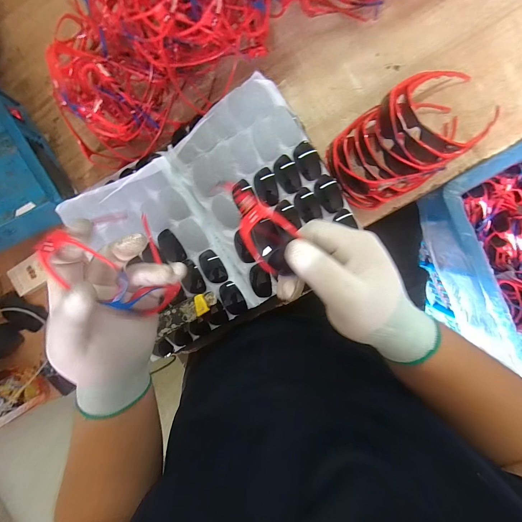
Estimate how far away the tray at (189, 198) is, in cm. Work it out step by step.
Edges: (90, 246), (291, 109)
Physical size ≈ 37.6 cm
Size in the image = √((291 - 90)² + (246 - 109)²) = 243 px
Focal length ≈ 270 px
Distance from the camera = focal length · physical size / size in the image = 270 · 37.6 / 243 = 41.8 cm
